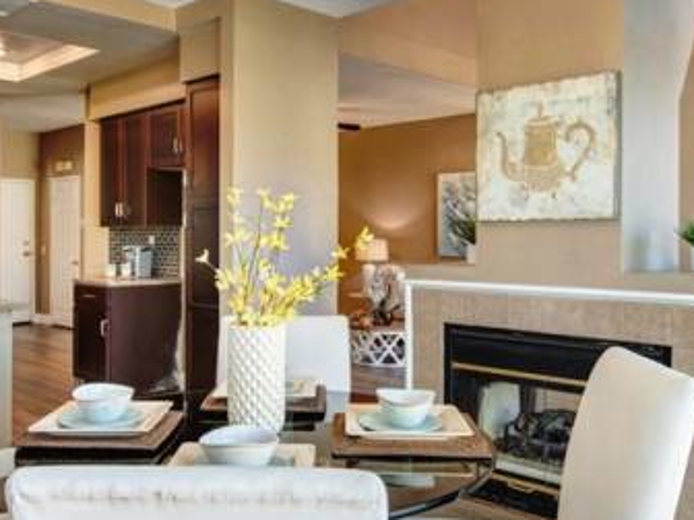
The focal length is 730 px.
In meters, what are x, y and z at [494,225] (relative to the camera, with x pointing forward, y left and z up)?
(3.39, -0.66, 0.16)

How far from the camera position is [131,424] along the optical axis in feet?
5.95

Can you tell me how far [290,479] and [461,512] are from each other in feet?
7.85

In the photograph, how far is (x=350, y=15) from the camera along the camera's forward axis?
500 cm

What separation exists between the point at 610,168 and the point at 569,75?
17.2 inches

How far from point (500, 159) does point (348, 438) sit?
6.26 feet

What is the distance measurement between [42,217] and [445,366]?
7.00 m

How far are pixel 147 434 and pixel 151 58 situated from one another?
4.08 metres

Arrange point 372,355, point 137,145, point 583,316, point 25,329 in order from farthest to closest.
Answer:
point 25,329 > point 372,355 > point 137,145 > point 583,316

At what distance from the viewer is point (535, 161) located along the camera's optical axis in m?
3.25

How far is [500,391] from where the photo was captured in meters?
3.46

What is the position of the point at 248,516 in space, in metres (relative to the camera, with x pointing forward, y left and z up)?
(1.04, 0.14, -0.37)

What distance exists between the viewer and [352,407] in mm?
2131

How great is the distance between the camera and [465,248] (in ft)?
25.6

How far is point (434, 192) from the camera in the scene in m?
8.12

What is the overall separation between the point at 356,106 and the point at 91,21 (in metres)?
3.53

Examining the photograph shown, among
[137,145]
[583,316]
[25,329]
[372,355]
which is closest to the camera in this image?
[583,316]

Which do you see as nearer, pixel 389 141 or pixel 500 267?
pixel 500 267

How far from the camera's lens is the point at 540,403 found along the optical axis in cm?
340

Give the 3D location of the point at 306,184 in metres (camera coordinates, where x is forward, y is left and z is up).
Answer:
(4.63, 0.27, 0.49)

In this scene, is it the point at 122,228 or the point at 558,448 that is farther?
the point at 122,228

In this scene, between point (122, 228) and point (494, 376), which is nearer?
point (494, 376)

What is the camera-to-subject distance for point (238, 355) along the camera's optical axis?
1802 millimetres
